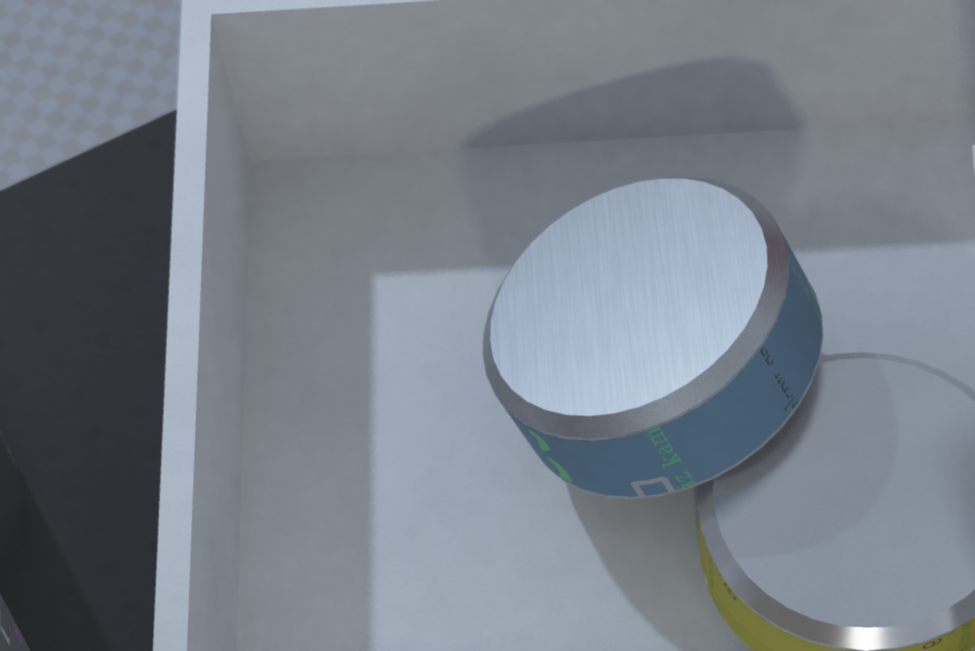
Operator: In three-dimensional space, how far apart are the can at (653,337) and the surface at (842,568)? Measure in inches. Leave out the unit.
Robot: 2.9
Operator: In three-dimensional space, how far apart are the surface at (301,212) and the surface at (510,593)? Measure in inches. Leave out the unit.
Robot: 5.4
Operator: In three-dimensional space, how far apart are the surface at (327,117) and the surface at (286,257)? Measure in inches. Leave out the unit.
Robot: 1.6
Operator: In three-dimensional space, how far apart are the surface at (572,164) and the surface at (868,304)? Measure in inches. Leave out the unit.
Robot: 3.8
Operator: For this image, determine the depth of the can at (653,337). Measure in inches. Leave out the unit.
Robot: 29.1
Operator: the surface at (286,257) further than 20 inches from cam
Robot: yep
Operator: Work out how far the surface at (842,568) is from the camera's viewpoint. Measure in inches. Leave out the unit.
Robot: 29.0
